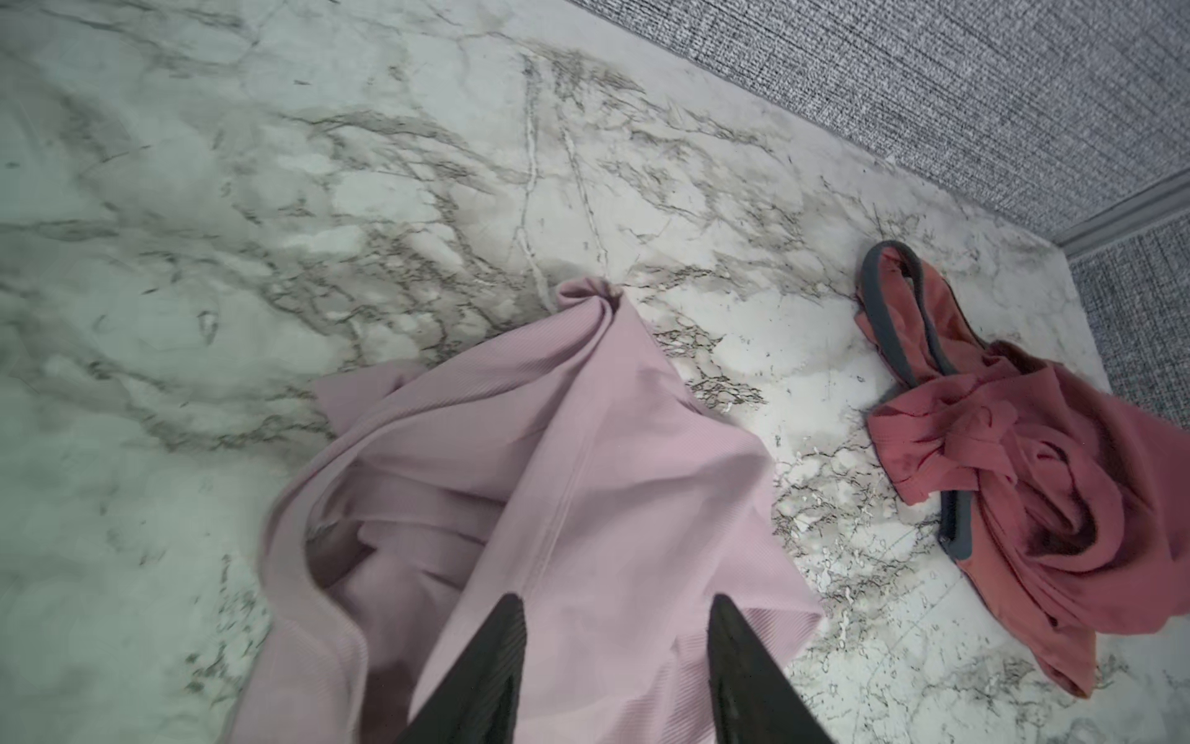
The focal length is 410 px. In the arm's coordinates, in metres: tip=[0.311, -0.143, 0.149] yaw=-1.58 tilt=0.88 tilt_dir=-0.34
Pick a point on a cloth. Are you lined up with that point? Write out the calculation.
Cloth: at (547, 451)
Where the gripper would land if it went straight down: (535, 591)
Error right in the picture ≈ 0.006 m
Error up in the picture ≈ 0.053 m
Picture right, in the arm's axes = (cos(yaw), sin(yaw)) = (cos(-1.58), sin(-1.58)) = (-0.009, -1.000)
Picture up, in the arm's axes = (-sin(yaw), cos(yaw)) = (1.000, -0.009)
Move = error right × picture right + error up × picture up = 0.006 × (-0.009, -1.000) + 0.053 × (1.000, -0.009) = (0.053, -0.006) m
New position = tip + move = (0.311, -0.143) + (0.053, -0.006) = (0.364, -0.149) m
Length of the move = √(0.053² + (-0.006)²) = 0.053 m
Lined up (within 0.02 m)? 0.053 ≥ 0.02, so no
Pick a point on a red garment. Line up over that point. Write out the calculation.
Red garment: at (1031, 464)
Where the gripper would land if it went straight down: (535, 591)
Error right in the picture ≈ 0.388 m
Error up in the picture ≈ 0.068 m
Picture right, in the arm's axes = (cos(yaw), sin(yaw)) = (cos(-1.58), sin(-1.58)) = (-0.009, -1.000)
Picture up, in the arm's axes = (-sin(yaw), cos(yaw)) = (1.000, -0.009)
Move = error right × picture right + error up × picture up = 0.388 × (-0.009, -1.000) + 0.068 × (1.000, -0.009) = (0.065, -0.389) m
New position = tip + move = (0.311, -0.143) + (0.065, -0.389) = (0.376, -0.532) m
Length of the move = √(0.065² + (-0.389)²) = 0.394 m
Lined up before the move (within 0.02 m)? 0.394 ≥ 0.02, so no
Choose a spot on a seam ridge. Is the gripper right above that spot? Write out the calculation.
Seam ridge: at (566, 490)
Where the gripper would land if it went straight down: (535, 591)
Error right in the picture ≈ 0.014 m
Error up in the picture ≈ 0.036 m
Picture right, in the arm's axes = (cos(yaw), sin(yaw)) = (cos(-1.58), sin(-1.58)) = (-0.009, -1.000)
Picture up, in the arm's axes = (-sin(yaw), cos(yaw)) = (1.000, -0.009)
Move = error right × picture right + error up × picture up = 0.014 × (-0.009, -1.000) + 0.036 × (1.000, -0.009) = (0.036, -0.014) m
New position = tip + move = (0.311, -0.143) + (0.036, -0.014) = (0.347, -0.157) m
Length of the move = √(0.036² + (-0.014)²) = 0.039 m
Lined up (within 0.02 m)? 0.039 ≥ 0.02, so no
